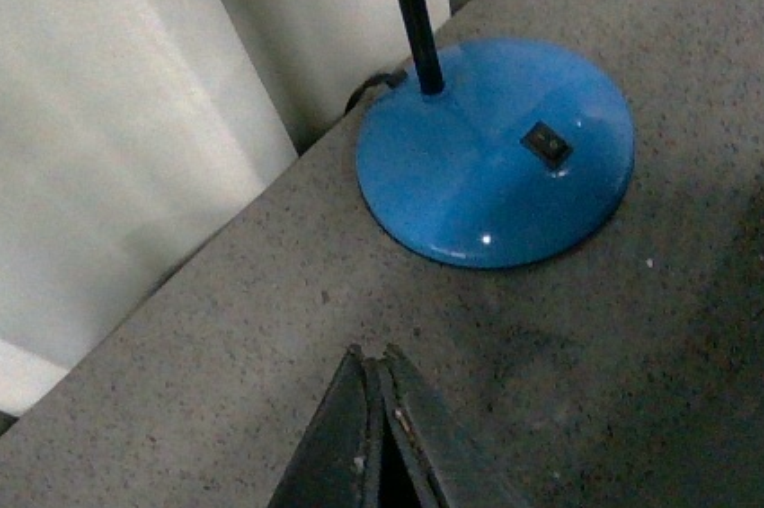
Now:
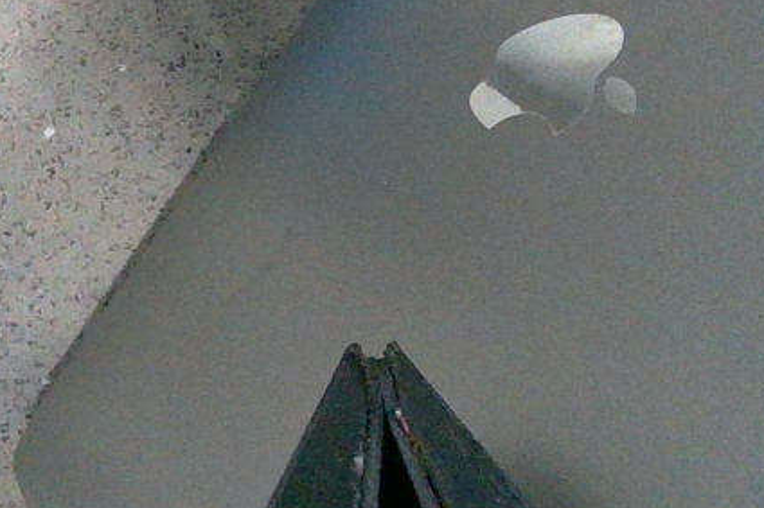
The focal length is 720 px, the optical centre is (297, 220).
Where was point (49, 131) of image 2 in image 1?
hidden
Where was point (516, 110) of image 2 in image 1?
out of view
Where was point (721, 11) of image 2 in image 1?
out of view
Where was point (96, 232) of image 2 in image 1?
out of view
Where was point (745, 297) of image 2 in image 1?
out of view
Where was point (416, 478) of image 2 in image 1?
on the gripper
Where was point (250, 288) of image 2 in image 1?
out of view
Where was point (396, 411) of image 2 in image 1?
on the gripper
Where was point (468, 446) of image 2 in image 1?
on the gripper
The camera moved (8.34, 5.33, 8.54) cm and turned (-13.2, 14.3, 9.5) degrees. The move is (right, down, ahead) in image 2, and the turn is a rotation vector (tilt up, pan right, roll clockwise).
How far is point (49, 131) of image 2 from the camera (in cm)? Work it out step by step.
Match in image 1: hidden, so can't triangulate
Depth ≈ 23.9 cm
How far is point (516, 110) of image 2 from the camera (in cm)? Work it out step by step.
Match in image 1: out of view, so can't triangulate
Depth ≈ 21.4 cm
